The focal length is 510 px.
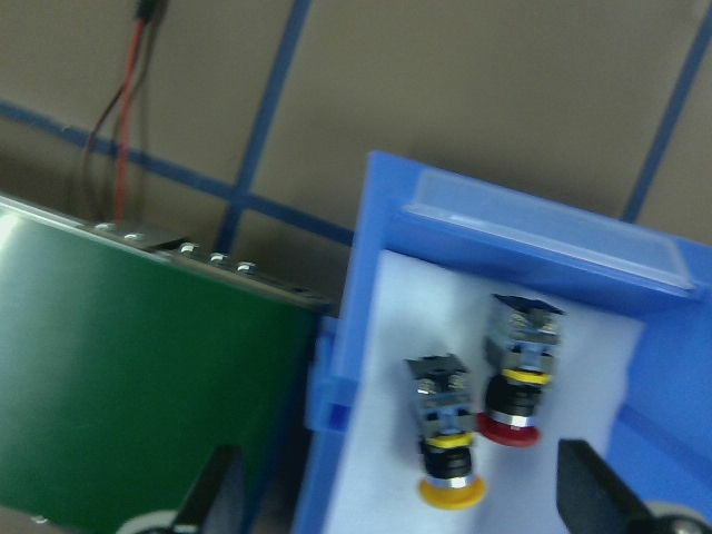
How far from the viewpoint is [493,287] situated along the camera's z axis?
30.3 centimetres

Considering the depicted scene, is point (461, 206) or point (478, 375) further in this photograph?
point (478, 375)

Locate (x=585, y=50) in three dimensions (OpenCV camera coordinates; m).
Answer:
(0.137, -0.131, 0.316)

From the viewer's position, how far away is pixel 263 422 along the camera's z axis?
0.26m

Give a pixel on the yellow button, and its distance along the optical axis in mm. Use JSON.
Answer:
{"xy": [447, 443], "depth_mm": 270}

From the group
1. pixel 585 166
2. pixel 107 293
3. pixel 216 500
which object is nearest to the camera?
pixel 216 500

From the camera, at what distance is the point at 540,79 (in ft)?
1.04

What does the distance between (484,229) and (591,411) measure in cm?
14.3

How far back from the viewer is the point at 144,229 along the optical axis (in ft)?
0.97

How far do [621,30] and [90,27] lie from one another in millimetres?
318

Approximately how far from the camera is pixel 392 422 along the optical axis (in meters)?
0.31

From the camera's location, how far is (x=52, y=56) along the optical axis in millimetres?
297

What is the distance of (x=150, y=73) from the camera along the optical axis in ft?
0.99

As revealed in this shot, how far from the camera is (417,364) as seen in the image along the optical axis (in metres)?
0.29

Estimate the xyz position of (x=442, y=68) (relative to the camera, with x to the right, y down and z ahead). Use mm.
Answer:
(48, -118, 312)

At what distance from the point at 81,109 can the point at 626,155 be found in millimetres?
334

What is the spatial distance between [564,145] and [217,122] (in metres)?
0.21

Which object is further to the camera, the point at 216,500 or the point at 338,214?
the point at 338,214

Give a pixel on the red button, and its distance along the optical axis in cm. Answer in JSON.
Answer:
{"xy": [520, 373], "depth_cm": 28.1}
